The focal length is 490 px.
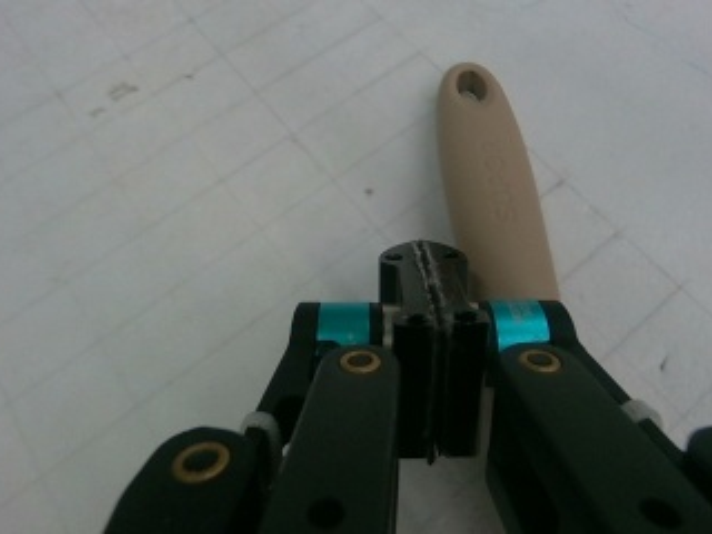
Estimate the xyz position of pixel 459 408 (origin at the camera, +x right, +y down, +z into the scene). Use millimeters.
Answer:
(17, 23, 79)

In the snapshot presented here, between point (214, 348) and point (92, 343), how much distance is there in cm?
3.0

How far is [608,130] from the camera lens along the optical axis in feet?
0.437

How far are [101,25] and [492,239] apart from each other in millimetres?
139

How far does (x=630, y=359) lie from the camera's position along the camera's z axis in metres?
0.110

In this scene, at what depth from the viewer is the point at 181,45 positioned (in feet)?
0.487

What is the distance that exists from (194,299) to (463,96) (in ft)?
0.294

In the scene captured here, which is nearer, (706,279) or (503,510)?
(503,510)

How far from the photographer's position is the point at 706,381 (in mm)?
108

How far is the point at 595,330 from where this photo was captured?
11.3cm

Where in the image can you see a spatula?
(495,185)

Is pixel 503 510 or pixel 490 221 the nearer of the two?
pixel 503 510

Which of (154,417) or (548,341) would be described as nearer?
(548,341)

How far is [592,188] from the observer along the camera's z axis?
12.7 cm

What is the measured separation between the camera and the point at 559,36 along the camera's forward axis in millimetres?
146

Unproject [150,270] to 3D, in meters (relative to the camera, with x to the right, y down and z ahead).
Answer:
(-0.052, 0.001, 0.124)

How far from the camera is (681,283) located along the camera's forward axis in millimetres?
116
